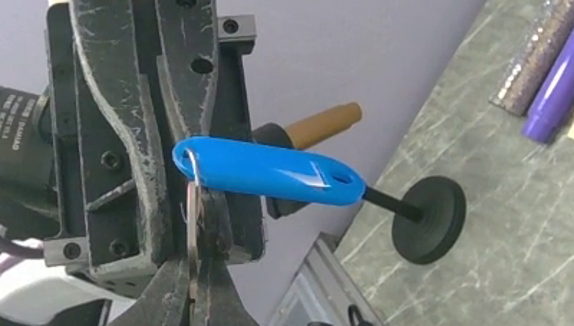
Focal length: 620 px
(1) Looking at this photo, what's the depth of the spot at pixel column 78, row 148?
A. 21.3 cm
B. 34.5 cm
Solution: A
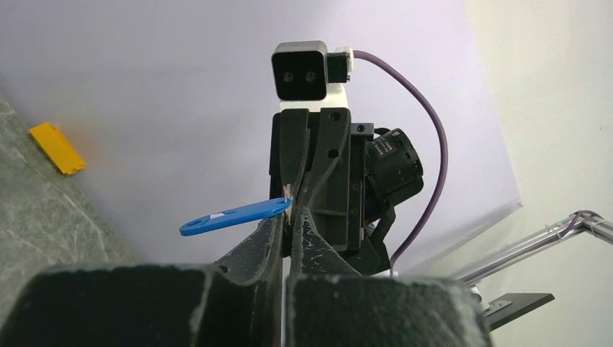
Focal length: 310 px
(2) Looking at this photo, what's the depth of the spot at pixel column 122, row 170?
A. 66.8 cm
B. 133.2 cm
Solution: A
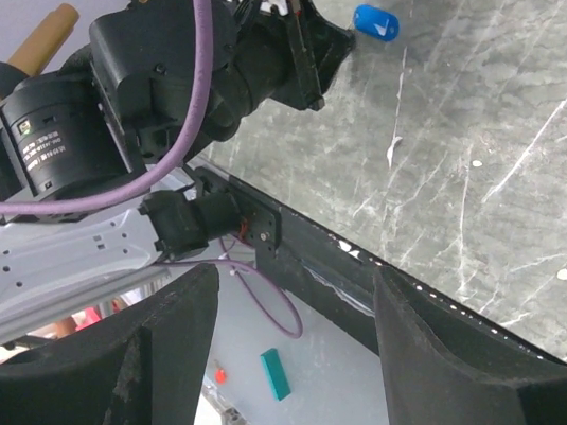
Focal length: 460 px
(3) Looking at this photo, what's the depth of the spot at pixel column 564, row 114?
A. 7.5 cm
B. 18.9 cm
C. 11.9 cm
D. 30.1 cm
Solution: D
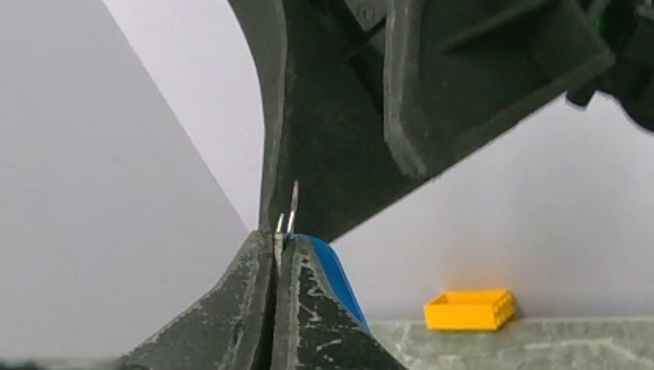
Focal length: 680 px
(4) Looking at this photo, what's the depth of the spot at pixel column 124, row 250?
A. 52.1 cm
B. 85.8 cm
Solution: B
